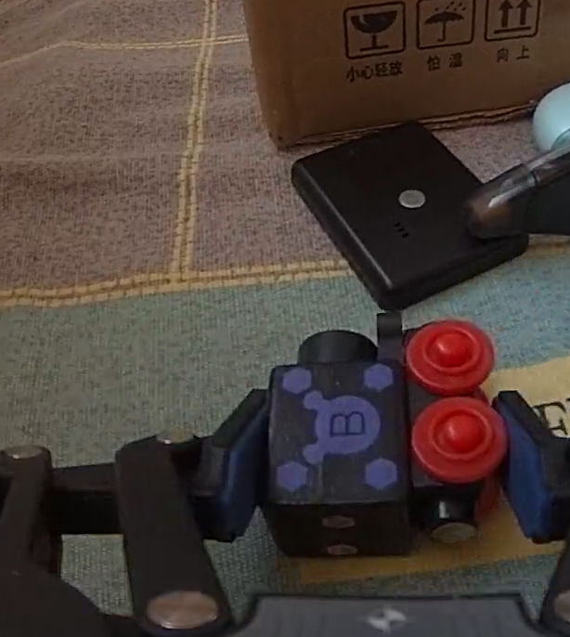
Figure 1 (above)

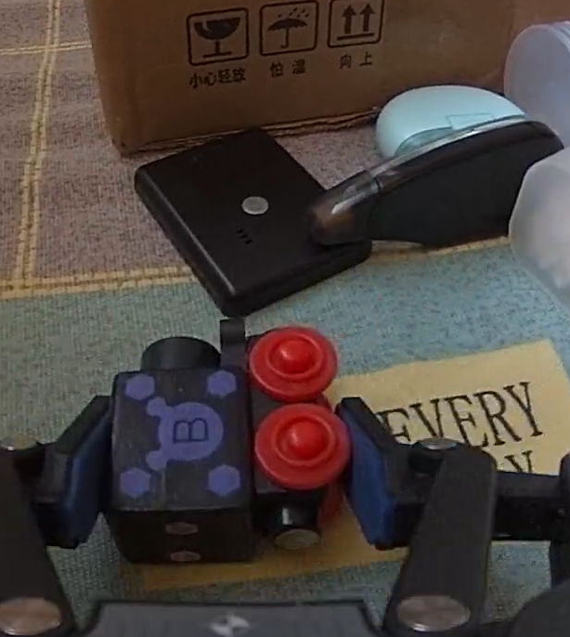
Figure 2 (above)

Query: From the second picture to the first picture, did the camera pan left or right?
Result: Left.
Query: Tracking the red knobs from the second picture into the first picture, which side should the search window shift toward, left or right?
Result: Right.
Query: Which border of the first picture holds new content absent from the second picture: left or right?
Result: Left.
